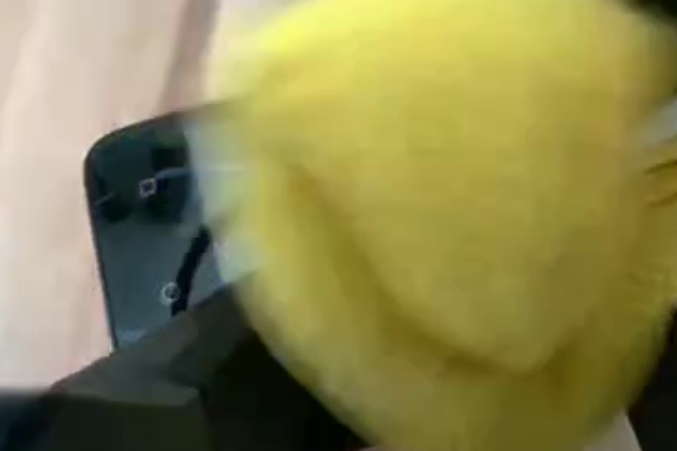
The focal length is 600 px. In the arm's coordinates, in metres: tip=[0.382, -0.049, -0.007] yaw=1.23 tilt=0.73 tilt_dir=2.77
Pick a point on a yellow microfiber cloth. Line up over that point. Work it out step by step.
Yellow microfiber cloth: pixel (473, 232)
Where the gripper would land: (467, 266)
Error right in the image ~ -0.004 m
Error up in the image ~ -0.004 m
Image right, in the arm's axes = (cos(yaw), sin(yaw)) = (cos(1.23), sin(1.23)) = (0.334, 0.942)
Image up, in the arm's axes = (-sin(yaw), cos(yaw)) = (-0.942, 0.334)
Move = error right * image right + error up * image up = -0.004 * (0.334, 0.942) + (-0.004) * (-0.942, 0.334) = (0.002, -0.005) m
Target = tip + move = (0.382, -0.049) + (0.002, -0.005) = (0.384, -0.054) m
Distance to move = sqrt(0.002**2 + (-0.005)**2) = 0.005 m
Already lined up (within 0.02 m)? 0.005 < 0.02, so yes
